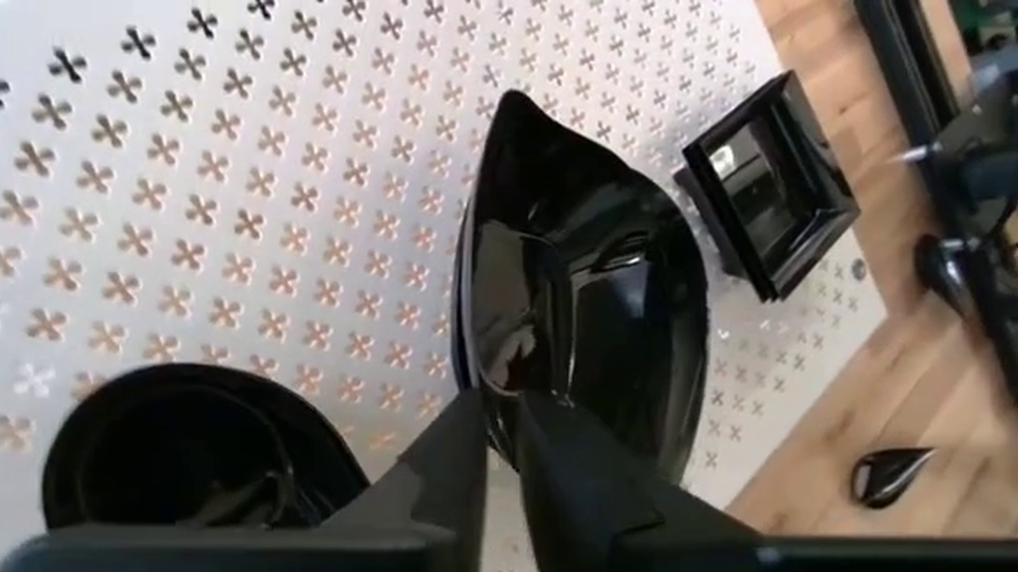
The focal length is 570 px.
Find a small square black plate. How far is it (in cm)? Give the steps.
Position in the image: (762, 181)
Endpoints: (728, 113), (811, 267)
Apparent size = √((811 - 728)² + (267 - 113)²) = 175 px
Physical size ≈ 6.5 cm
Depth = focal length · physical size / apparent size = 570 · 6.5 / 175 = 21.2 cm
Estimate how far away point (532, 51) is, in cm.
18.4
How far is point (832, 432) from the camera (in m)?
0.493
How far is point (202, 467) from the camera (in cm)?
12.2
